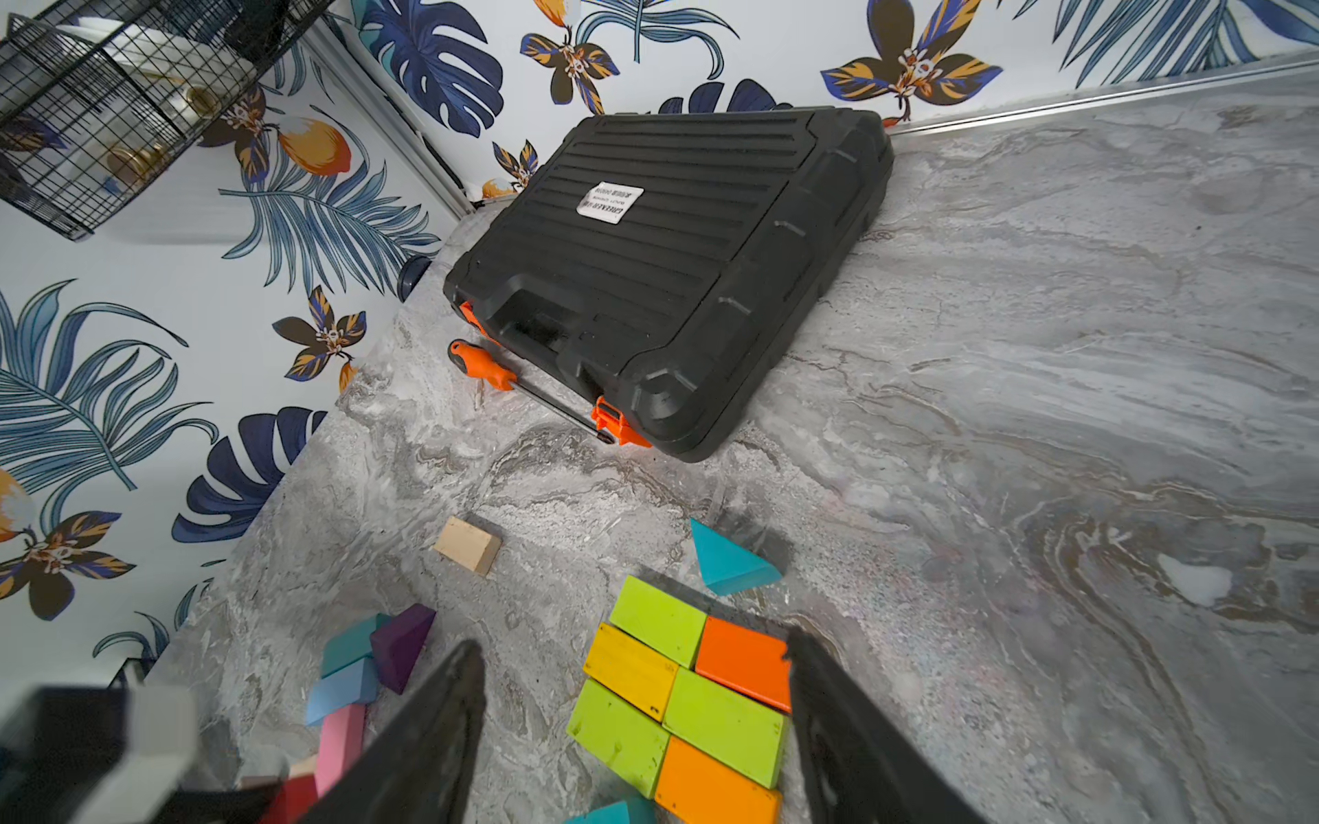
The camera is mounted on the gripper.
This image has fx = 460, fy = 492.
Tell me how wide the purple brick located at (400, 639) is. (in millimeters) roughly 39 mm
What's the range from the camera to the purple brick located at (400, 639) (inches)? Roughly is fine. Its depth is about 14 in.
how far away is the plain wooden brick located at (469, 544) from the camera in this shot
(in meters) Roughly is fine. Its depth is about 0.38 m.
